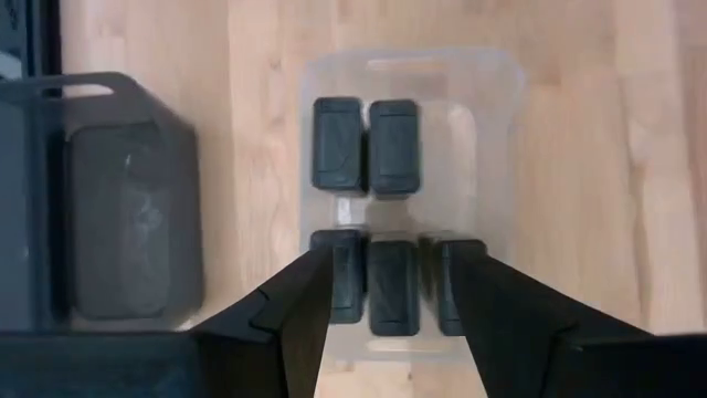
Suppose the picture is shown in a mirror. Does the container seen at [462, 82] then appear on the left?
yes
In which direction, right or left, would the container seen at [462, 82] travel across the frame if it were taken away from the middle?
right
